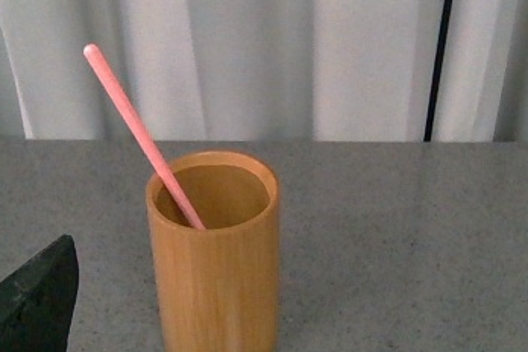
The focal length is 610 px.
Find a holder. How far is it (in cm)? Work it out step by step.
Position in the image: (216, 263)
Endpoints: (155, 265), (278, 265)
Size in pixels = 278 - 155 = 123 px
Actual size ≈ 7.3 cm
Depth = focal length × actual size / size in pixels = 610 × 7.3 / 123 = 36.2 cm
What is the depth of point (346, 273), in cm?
47.7
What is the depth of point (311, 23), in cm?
60.6
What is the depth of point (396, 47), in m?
0.590
